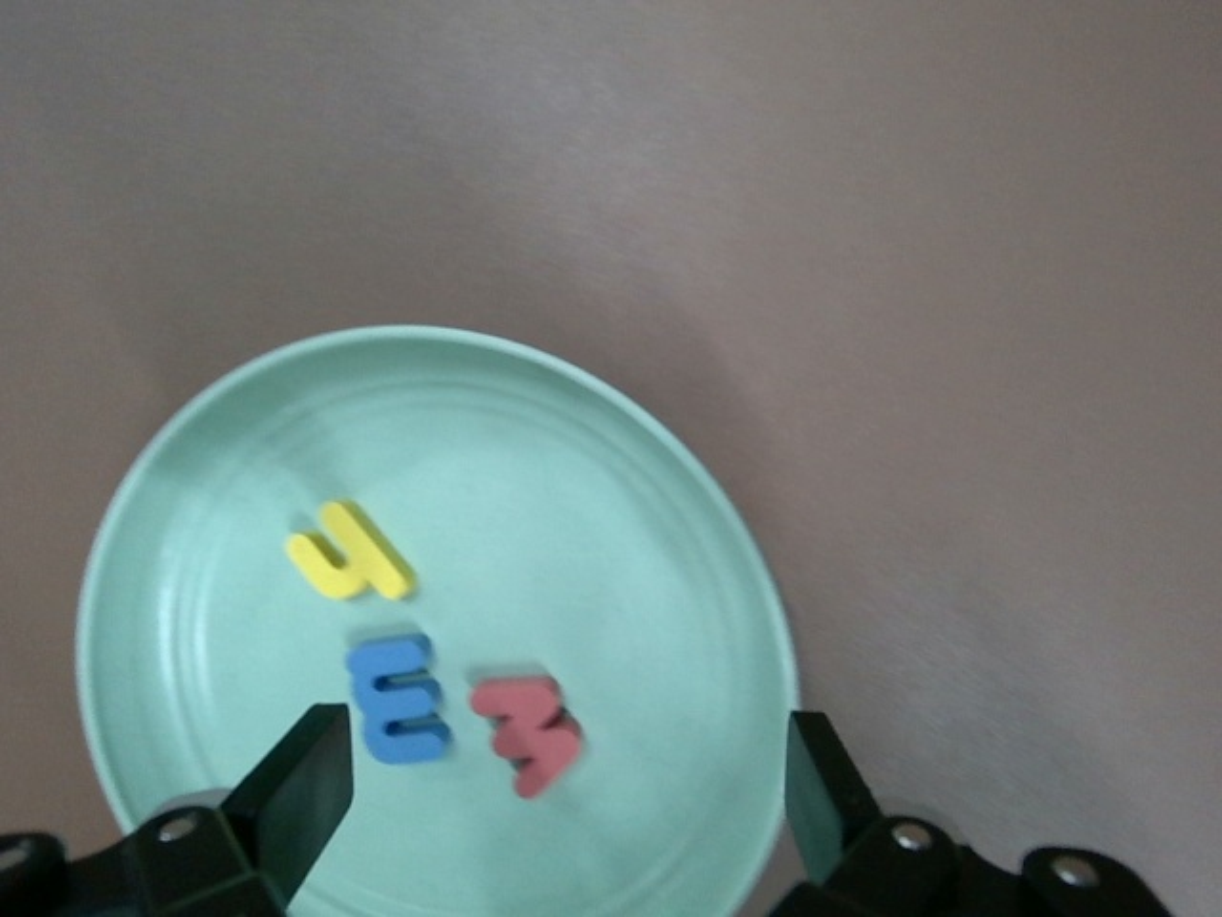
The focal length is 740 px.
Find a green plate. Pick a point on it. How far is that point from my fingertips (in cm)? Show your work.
Where the fingertips would meet: at (570, 746), depth ≈ 16.4 cm
Green plate: at (573, 480), depth ≈ 20.5 cm
Ahead = object depth - fingertip depth = 20.5 - 16.4 = 4.1 cm
Right of the fingertips ≈ -0.2 cm
Down from the fingertips ≈ -5.8 cm
Total distance = √(ahead² + right² + down²) = √(4.1² + (-0.2)² + (-5.8)²) = 7.1 cm
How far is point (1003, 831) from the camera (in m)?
0.21
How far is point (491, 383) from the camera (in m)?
0.20
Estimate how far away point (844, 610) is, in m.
0.21
